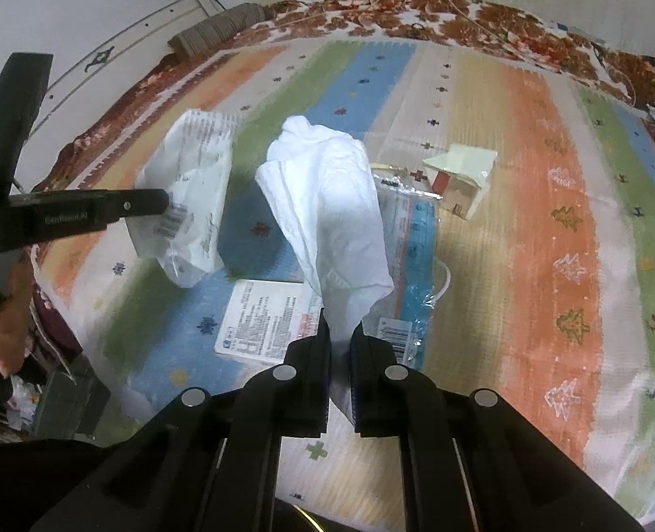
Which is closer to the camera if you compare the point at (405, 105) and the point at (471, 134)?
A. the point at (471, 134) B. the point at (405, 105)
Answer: A
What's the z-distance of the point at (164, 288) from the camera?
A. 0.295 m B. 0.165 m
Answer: A
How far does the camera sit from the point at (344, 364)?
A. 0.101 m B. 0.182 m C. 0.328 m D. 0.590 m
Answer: A
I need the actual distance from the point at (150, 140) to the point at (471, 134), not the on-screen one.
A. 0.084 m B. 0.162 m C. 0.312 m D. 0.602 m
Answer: D
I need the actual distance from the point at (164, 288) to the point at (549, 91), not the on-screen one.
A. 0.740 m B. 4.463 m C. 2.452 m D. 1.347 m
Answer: A
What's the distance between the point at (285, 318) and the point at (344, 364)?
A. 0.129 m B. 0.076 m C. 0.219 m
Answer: A
